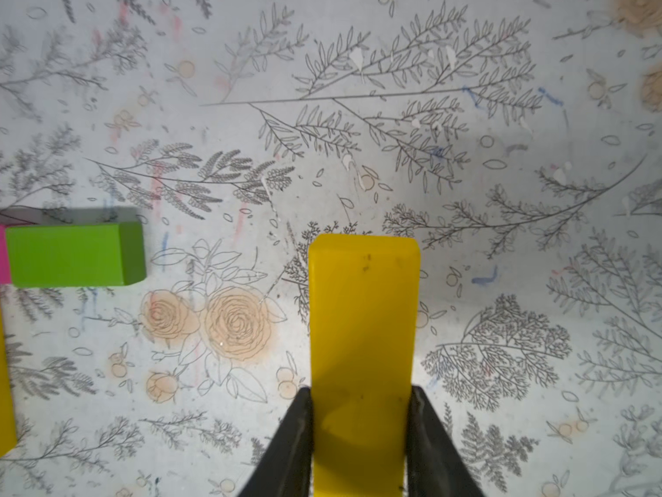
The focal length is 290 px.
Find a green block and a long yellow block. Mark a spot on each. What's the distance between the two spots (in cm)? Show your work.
Green block: pixel (57, 254), depth ≈ 14.8 cm
Long yellow block: pixel (362, 269), depth ≈ 7.7 cm
Offset in the image plane ≈ 15.3 cm
Depth offset = 14.8 − 7.7 = 7.1 cm
Distance = √(offset in the image plane² + depth offset²) = √(15.3² + 7.1²) = 16.9 cm
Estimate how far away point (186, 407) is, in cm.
16.7
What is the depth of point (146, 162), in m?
0.157
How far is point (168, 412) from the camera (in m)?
0.167
